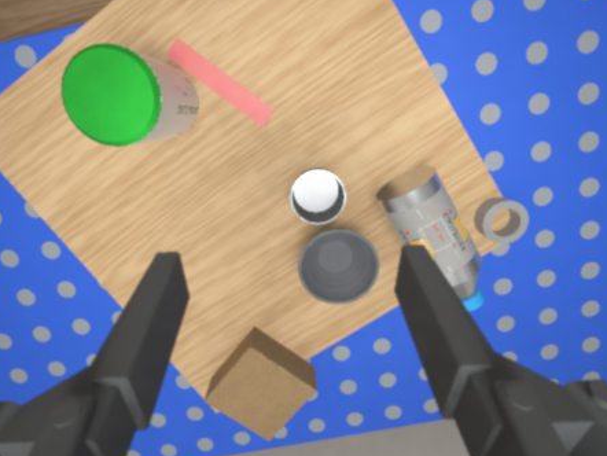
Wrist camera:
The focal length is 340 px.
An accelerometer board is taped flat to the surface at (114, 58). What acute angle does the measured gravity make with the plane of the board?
about 89°
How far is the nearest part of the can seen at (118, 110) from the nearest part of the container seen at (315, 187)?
about 0.120 metres
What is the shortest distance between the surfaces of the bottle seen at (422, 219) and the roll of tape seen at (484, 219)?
about 0.021 metres
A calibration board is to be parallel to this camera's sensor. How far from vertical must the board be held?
about 71°
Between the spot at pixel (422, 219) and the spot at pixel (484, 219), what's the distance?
about 0.095 metres
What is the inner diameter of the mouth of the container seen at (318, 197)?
about 0.053 metres
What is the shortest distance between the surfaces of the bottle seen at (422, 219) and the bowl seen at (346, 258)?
about 0.027 metres
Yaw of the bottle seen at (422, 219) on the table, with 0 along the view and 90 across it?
about 27°
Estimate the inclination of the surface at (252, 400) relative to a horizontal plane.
about 0°
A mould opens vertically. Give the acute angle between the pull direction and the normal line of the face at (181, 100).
about 90°
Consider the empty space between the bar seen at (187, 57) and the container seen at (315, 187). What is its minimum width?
about 0.064 metres
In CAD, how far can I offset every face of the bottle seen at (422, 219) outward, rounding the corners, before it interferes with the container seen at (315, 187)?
about 0.033 metres
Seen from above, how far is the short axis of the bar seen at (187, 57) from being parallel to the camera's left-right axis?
about 49°
